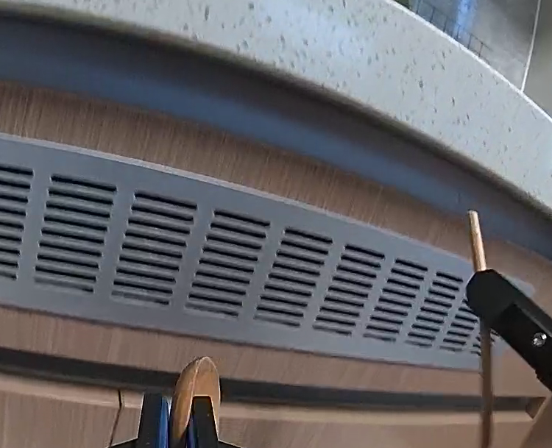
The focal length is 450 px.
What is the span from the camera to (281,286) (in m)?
0.236

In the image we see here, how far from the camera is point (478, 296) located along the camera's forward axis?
0.165 metres

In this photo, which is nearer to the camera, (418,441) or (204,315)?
(204,315)

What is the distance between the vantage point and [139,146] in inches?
7.38

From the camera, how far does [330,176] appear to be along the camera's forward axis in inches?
8.94

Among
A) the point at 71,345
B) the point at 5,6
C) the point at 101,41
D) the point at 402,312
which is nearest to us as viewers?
the point at 5,6

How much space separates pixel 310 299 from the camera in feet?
0.799

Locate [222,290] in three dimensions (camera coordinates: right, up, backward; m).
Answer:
(-0.026, -0.033, -0.223)

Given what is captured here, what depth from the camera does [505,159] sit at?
0.772 ft

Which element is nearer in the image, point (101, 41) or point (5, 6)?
point (5, 6)

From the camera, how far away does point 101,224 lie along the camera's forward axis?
19.0cm

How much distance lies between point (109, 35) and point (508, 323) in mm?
190

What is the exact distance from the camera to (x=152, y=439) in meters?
0.083

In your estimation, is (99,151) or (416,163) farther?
(416,163)

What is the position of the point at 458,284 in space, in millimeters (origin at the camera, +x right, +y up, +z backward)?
(125, -36, -286)

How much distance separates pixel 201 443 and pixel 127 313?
0.437 feet

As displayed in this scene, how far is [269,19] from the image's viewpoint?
167 millimetres

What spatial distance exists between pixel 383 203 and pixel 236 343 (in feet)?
0.362

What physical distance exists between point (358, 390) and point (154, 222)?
18.7 centimetres

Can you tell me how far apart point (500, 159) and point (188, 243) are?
0.178m

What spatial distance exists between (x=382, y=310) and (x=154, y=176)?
6.17 inches

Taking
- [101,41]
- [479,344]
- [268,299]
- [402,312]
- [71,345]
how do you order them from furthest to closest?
[479,344]
[402,312]
[268,299]
[71,345]
[101,41]

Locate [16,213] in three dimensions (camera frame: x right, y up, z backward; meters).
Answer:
(-0.111, 0.007, -0.173)
